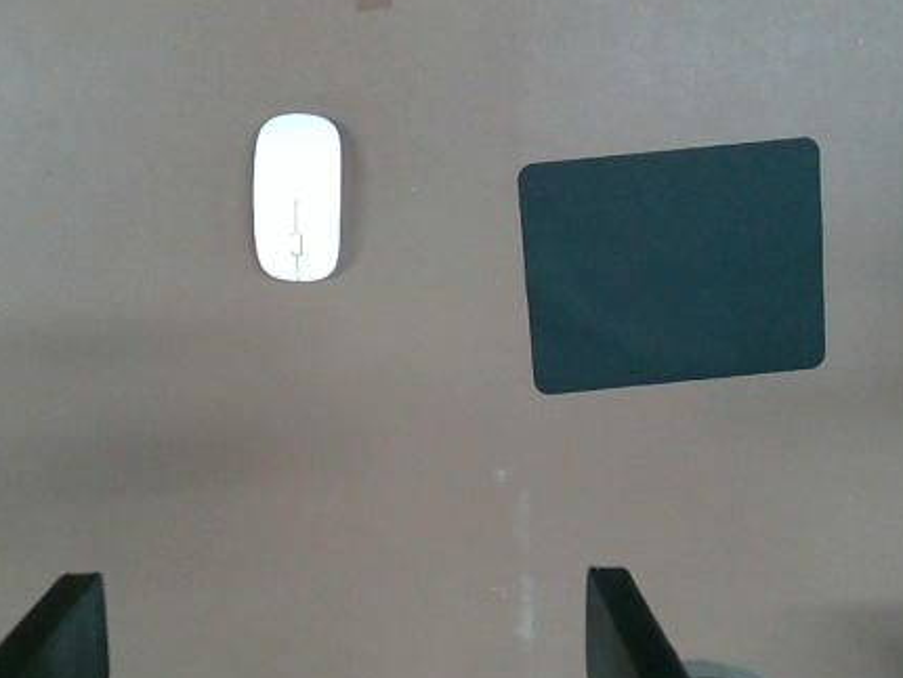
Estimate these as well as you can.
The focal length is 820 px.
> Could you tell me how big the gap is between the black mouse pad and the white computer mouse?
0.120 m.
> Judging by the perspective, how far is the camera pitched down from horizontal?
76 deg.
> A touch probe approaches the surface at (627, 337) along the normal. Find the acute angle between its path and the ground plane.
90 deg.
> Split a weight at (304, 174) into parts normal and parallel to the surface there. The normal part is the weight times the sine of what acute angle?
89 deg.
